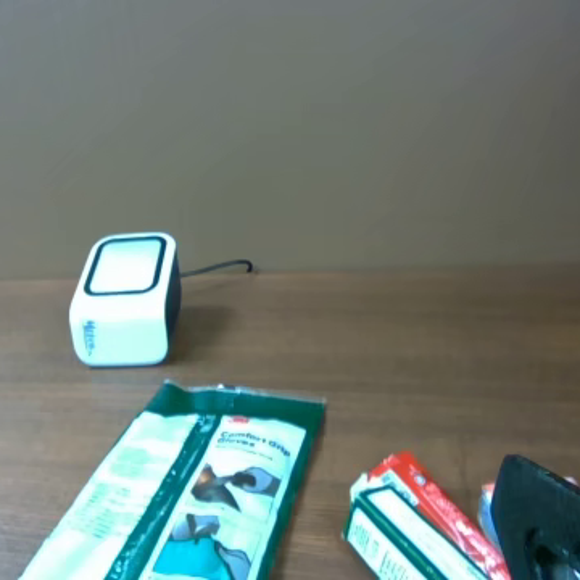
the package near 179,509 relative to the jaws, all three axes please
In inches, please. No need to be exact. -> Move 1 in to the left, 7 in down and 6 in forward.
